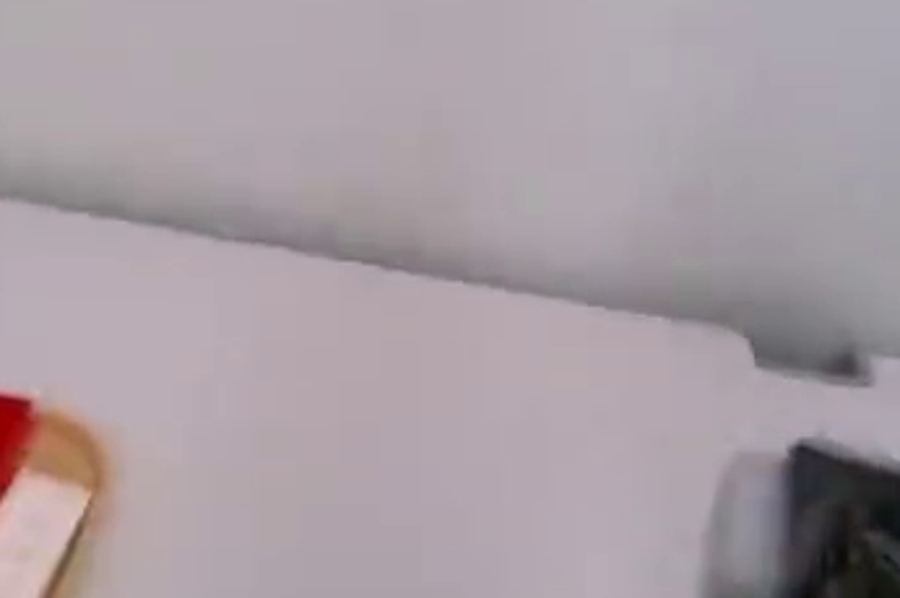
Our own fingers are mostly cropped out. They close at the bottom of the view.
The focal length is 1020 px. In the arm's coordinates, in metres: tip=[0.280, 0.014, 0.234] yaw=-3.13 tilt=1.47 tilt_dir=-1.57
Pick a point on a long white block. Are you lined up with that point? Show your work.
Long white block: at (14, 568)
Spot straight below the gripper: below the image
Gap right in the image: about -0.086 m
Gap up in the image: about 0.194 m
Image right, in the arm's axes = (cos(yaw), sin(yaw)) = (cos(-3.13), sin(-3.13)) = (-1.000, -0.012)
Image up, in the arm's axes = (-sin(yaw), cos(yaw)) = (0.012, -1.000)
Move = gap right * image right + gap up * image up = -0.086 * (-1.000, -0.012) + 0.194 * (0.012, -1.000) = (0.088, -0.193) m
New position = tip + move = (0.280, 0.014) + (0.088, -0.193) = (0.368, -0.179) m
Length of the move = sqrt(0.088^2 + (-0.193)^2) = 0.212 m
Lined up (within 0.02 m)? 0.212 >= 0.02, so no
